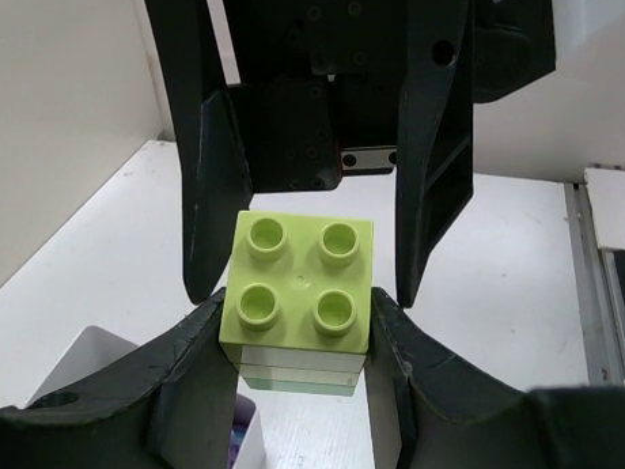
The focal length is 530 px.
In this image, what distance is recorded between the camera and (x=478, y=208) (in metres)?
0.754

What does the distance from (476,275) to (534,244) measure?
10.6 centimetres

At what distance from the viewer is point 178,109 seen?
19.0cm

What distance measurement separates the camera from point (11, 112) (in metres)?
0.643

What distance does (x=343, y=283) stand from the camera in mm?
114

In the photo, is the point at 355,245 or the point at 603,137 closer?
the point at 355,245

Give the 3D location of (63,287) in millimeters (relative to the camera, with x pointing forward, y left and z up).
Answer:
(664, 312, -66)

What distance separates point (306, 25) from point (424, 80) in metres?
0.058

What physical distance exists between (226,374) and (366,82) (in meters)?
0.133

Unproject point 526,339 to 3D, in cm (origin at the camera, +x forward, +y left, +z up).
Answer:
(57.3, -23.3, -11.4)

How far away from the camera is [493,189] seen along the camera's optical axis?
790 mm

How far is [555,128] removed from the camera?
0.789 metres

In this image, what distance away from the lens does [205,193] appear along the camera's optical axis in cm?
18.2

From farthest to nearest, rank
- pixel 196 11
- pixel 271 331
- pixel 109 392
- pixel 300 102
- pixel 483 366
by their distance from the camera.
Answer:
pixel 483 366 → pixel 300 102 → pixel 196 11 → pixel 271 331 → pixel 109 392

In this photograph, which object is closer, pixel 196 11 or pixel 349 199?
pixel 196 11

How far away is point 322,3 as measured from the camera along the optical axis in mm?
195

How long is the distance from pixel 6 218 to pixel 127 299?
0.185 m

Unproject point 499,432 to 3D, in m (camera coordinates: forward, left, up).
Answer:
(0.043, -0.015, -0.016)

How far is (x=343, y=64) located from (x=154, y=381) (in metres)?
0.154

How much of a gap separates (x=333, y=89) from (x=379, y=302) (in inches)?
4.56

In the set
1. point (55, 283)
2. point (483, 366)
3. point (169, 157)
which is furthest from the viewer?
point (169, 157)

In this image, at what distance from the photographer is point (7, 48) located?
2.042 ft
